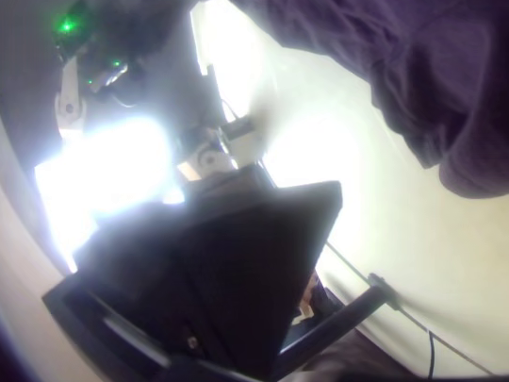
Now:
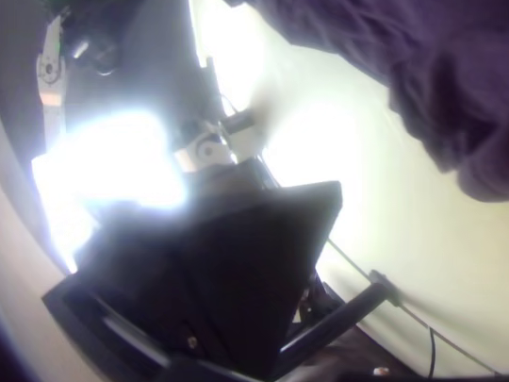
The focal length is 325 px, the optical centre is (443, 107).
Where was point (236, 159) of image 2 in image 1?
[236, 165]
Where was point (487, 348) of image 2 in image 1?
[485, 350]
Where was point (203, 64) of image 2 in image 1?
[204, 72]
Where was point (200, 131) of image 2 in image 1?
[201, 139]
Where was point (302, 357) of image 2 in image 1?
[302, 359]
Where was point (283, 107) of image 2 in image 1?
[281, 113]
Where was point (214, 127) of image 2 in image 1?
[214, 133]
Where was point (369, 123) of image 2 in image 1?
[362, 125]
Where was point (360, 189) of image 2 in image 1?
[357, 191]
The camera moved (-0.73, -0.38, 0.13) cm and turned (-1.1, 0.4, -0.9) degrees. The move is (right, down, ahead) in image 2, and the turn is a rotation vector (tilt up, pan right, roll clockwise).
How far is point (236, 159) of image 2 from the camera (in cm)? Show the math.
Same point in image 1: (236, 165)
Lens distortion: too large to triangulate
Estimated depth ≈ 46.5 cm
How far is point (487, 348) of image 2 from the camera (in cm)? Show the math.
Same point in image 1: (485, 350)
Lens distortion: too large to triangulate
Estimated depth ≈ 26.6 cm
